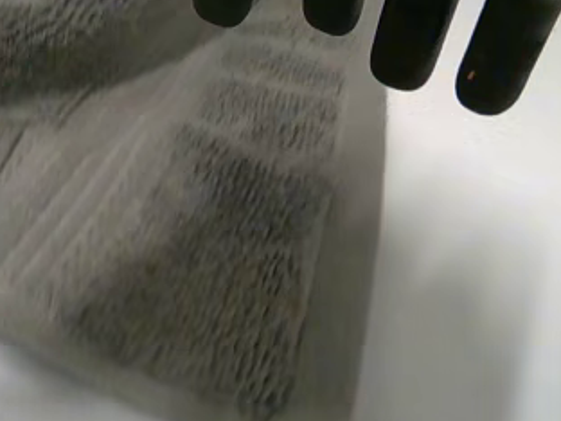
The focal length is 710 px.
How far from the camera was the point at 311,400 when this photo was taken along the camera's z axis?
153 millimetres

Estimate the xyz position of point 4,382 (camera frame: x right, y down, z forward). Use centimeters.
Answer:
(-5.4, 3.4, 13.6)

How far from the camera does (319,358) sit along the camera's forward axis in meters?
0.162

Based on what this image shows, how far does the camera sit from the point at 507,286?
7.91 inches

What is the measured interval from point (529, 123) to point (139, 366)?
0.211 meters

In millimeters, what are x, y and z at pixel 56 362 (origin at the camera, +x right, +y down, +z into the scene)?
(-46, 31, 143)

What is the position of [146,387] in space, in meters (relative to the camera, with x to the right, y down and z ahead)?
(-0.027, 0.036, 0.144)

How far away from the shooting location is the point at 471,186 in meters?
0.239

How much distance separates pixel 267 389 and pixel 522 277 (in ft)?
0.299

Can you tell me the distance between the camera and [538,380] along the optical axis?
17.5 centimetres

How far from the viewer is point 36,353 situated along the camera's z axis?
0.143 meters

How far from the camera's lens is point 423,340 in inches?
6.93

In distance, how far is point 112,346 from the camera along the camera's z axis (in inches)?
5.86

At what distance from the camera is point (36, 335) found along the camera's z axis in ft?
0.477

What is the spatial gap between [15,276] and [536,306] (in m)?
0.135
